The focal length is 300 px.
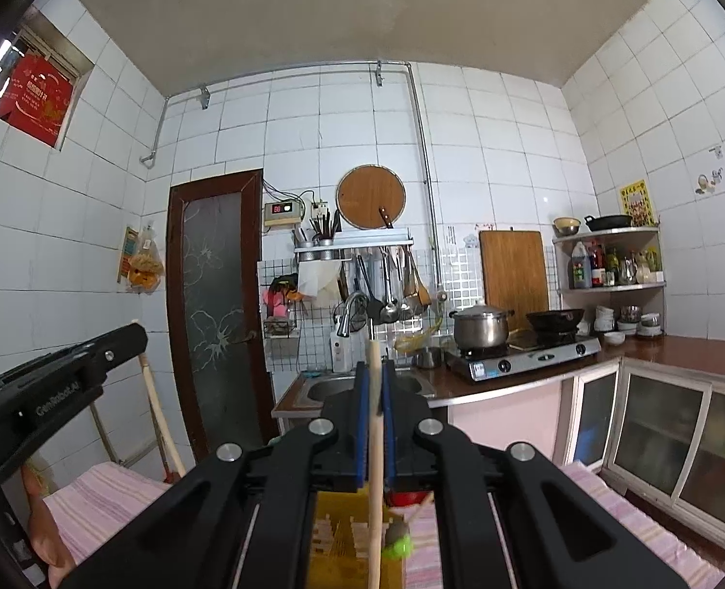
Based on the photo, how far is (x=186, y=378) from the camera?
5.034 ft

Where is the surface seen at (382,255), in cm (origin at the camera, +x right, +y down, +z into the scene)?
(10.1, -19.7, 150.4)

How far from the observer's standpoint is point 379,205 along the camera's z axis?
1537 mm

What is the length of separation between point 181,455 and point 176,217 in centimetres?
153.7

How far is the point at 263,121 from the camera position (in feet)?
5.093

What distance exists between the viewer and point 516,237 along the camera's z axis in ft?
5.104

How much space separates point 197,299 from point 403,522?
1.656m

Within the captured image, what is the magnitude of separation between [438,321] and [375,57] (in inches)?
69.11

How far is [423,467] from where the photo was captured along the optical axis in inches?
2.55

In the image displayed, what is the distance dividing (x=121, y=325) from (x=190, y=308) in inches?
18.60

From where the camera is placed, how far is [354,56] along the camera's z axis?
1516 millimetres

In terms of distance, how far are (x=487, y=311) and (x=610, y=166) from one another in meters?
1.548

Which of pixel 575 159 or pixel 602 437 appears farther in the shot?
pixel 575 159

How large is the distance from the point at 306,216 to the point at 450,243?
0.785 metres

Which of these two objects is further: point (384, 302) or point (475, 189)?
point (475, 189)

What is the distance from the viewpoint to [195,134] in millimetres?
1540

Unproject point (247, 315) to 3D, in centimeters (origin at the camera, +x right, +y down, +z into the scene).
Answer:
(-62.4, 11.3, 154.2)

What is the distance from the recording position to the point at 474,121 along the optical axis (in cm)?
158.9

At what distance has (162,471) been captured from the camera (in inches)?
54.06

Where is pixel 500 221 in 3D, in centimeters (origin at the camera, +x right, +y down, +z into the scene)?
(80.0, -42.4, 157.3)

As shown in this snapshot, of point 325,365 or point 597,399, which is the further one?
point 325,365
